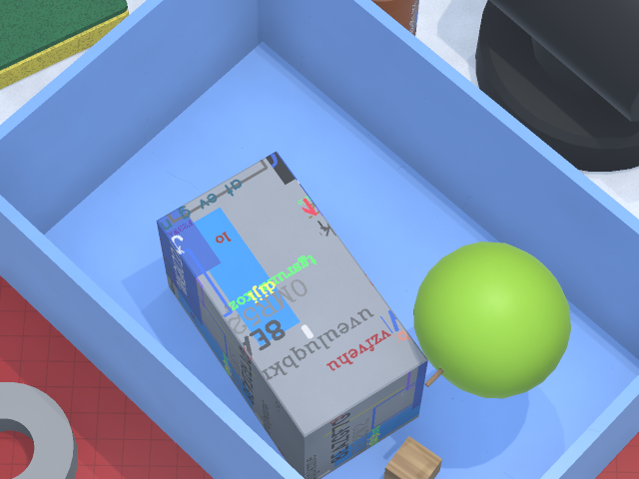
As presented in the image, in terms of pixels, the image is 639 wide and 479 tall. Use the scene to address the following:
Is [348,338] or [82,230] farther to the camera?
[82,230]

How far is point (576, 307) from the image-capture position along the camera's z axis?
0.94 m

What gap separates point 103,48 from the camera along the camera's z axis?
0.86m

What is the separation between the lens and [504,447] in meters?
0.90

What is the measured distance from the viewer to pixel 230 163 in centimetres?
96.9

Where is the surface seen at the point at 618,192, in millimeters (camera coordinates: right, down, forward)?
(160, -25, 967)

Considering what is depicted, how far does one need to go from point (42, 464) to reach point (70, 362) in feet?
0.21

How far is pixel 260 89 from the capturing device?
987mm

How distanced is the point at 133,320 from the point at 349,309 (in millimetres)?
105

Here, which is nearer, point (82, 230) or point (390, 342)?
point (390, 342)

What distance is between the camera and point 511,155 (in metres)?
0.86

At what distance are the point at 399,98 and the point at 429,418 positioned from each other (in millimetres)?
162

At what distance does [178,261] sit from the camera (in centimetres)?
87.1

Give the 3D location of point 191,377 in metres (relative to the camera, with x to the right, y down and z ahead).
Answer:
(-0.056, 0.061, 0.795)

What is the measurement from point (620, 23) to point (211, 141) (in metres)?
0.23

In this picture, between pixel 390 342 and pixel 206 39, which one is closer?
pixel 390 342

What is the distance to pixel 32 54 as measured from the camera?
97.5 cm
